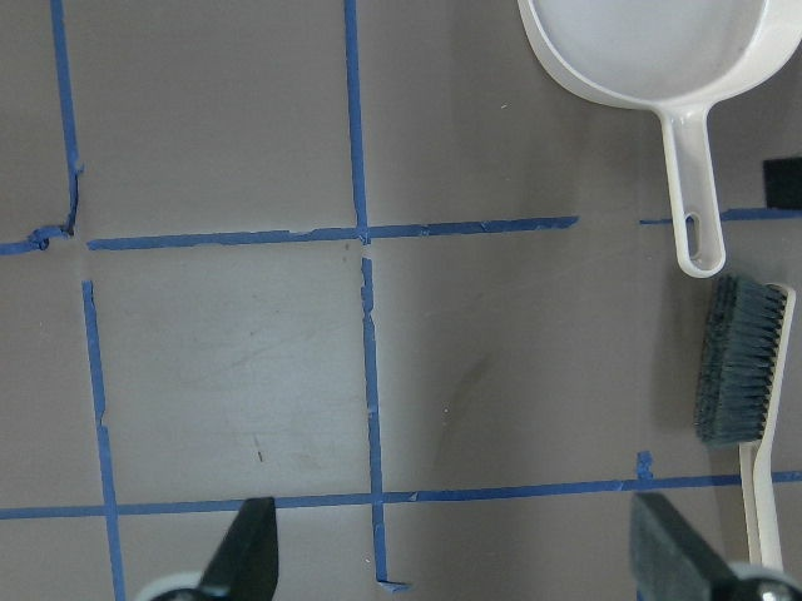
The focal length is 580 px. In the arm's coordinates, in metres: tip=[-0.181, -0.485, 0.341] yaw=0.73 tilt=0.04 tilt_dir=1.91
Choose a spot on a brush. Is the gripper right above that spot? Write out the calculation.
Brush: at (747, 331)
Where the gripper would land: (415, 340)
Offset right in the picture ~ 0.284 m
Offset up in the picture ~ 0.004 m
Picture right, in the arm's axes = (cos(yaw), sin(yaw)) = (cos(0.73), sin(0.73)) = (0.745, 0.667)
Picture up, in the arm's axes = (-sin(yaw), cos(yaw)) = (-0.667, 0.745)
Move = offset right * picture right + offset up * picture up = 0.284 * (0.745, 0.667) + 0.004 * (-0.667, 0.745) = (0.209, 0.192) m
Target = tip + move = (-0.181, -0.485) + (0.209, 0.192) = (0.028, -0.293) m
Distance to move = sqrt(0.209**2 + 0.192**2) = 0.284 m
Lined up (within 0.02 m)? 0.284 >= 0.02, so no
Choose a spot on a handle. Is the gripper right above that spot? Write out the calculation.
Handle: at (689, 165)
Where the gripper would land: (415, 340)
Offset right in the picture ~ 0.212 m
Offset up in the picture ~ 0.138 m
Picture right, in the arm's axes = (cos(yaw), sin(yaw)) = (cos(0.73), sin(0.73)) = (0.745, 0.667)
Picture up, in the arm's axes = (-sin(yaw), cos(yaw)) = (-0.667, 0.745)
Move = offset right * picture right + offset up * picture up = 0.212 * (0.745, 0.667) + 0.138 * (-0.667, 0.745) = (0.066, 0.244) m
Target = tip + move = (-0.181, -0.485) + (0.066, 0.244) = (-0.115, -0.241) m
Distance to move = sqrt(0.066**2 + 0.244**2) = 0.253 m
Lined up (within 0.02 m)? 0.253 >= 0.02, so no
